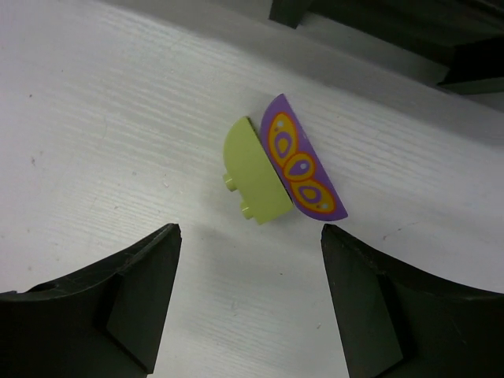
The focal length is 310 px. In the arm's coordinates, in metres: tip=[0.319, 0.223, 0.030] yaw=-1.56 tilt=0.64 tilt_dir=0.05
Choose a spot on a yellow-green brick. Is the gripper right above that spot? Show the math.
Yellow-green brick: pixel (253, 175)
Spot straight below the gripper: (251, 214)
Gap right in the picture ≈ 0.002 m
Gap up in the picture ≈ 0.026 m
Picture right, in the arm's axes = (cos(yaw), sin(yaw)) = (cos(-1.56), sin(-1.56)) = (0.011, -1.000)
Picture up, in the arm's axes = (-sin(yaw), cos(yaw)) = (1.000, 0.011)
Move = gap right * picture right + gap up * picture up = 0.002 * (0.011, -1.000) + 0.026 * (1.000, 0.011) = (0.026, -0.002) m
New position = tip + move = (0.319, 0.223) + (0.026, -0.002) = (0.345, 0.221) m
Length of the move = sqrt(0.026^2 + (-0.002)^2) = 0.026 m
Lined up (within 0.02 m)? 0.026 >= 0.02, so no
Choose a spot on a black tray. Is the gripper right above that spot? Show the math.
Black tray: pixel (370, 27)
Spot straight below the gripper: (251, 214)
Gap right in the picture ≈ 0.056 m
Gap up in the picture ≈ 0.093 m
Picture right, in the arm's axes = (cos(yaw), sin(yaw)) = (cos(-1.56), sin(-1.56)) = (0.011, -1.000)
Picture up, in the arm's axes = (-sin(yaw), cos(yaw)) = (1.000, 0.011)
Move = gap right * picture right + gap up * picture up = 0.056 * (0.011, -1.000) + 0.093 * (1.000, 0.011) = (0.094, -0.055) m
New position = tip + move = (0.319, 0.223) + (0.094, -0.055) = (0.413, 0.168) m
Length of the move = sqrt(0.094^2 + (-0.055)^2) = 0.109 m
Lined up (within 0.02 m)? 0.109 >= 0.02, so no
